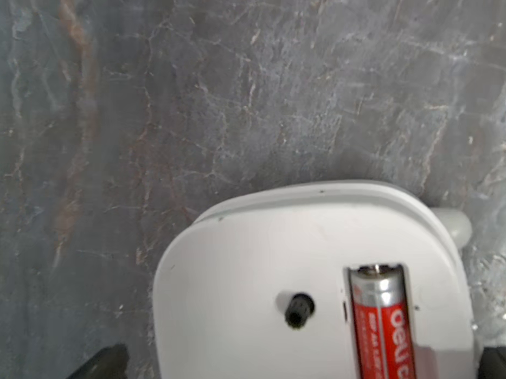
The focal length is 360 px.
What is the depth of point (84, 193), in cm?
15.6
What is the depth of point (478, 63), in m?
0.115
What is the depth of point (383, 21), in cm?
12.1
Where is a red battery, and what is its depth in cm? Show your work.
Location: (389, 370)
Edge pixels: (360, 378), (416, 371)
Size in the image = √((416 - 360)² + (378 - 371)²) = 56 px
True size ≈ 1.4 cm
Distance from the camera = focal length × true size / size in the image = 360 × 1.4 / 56 = 9.0 cm
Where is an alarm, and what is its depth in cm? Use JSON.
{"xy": [277, 318], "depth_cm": 10.0}
